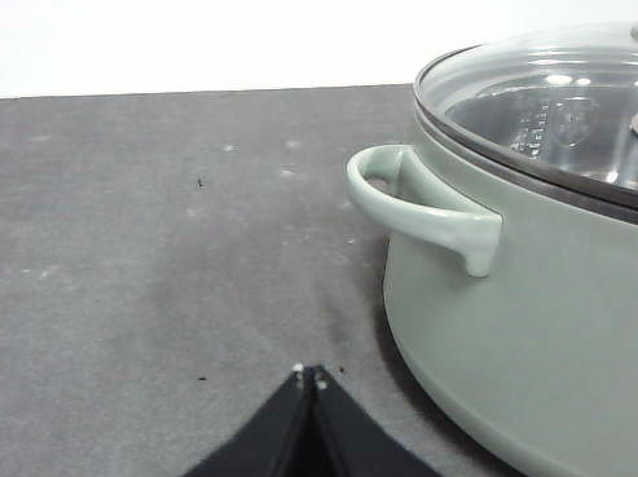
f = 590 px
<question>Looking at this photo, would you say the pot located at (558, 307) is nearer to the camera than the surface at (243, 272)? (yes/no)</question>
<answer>Yes.</answer>
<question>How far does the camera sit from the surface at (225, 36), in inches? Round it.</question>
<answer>Looks like 29 inches.</answer>
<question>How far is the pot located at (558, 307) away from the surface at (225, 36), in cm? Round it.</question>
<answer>approx 63 centimetres</answer>
